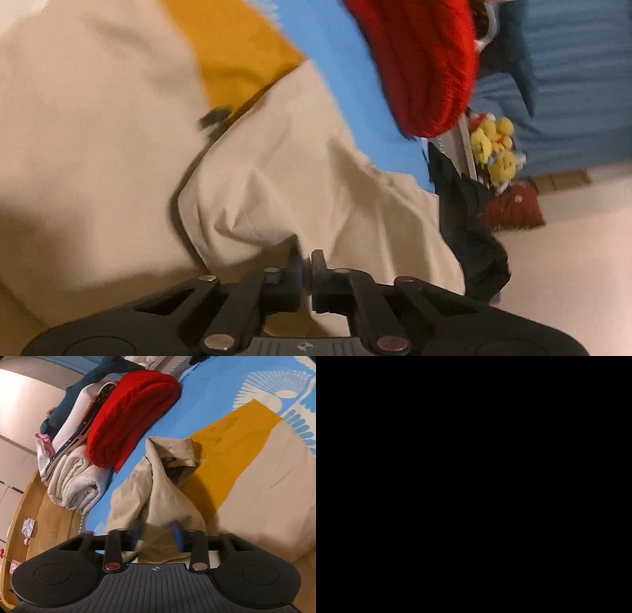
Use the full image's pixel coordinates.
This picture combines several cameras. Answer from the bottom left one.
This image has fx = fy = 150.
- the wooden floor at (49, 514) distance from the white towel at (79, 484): 50.5 cm
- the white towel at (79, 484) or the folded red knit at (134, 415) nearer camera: the folded red knit
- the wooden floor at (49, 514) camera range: 98.5 cm
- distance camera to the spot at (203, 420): 37.8 cm
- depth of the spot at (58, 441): 76.8 cm
